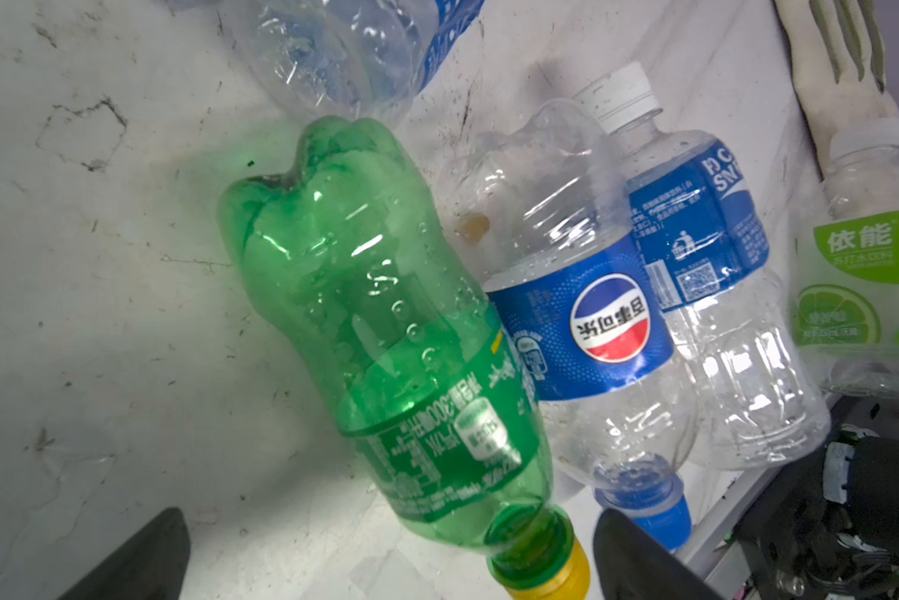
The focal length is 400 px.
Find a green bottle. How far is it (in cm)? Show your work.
Location: (355, 276)
Edge pixels: (338, 425), (504, 333)
Span in pixels = sqrt((504 - 338)^2 + (425 - 333)^2) = 190 px
Actual span: about 5.2 cm
Depth = focal length * actual span / span in pixels = 400 * 5.2 / 190 = 10.9 cm
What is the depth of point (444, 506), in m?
0.11
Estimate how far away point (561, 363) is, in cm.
13.6
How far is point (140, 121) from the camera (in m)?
0.14
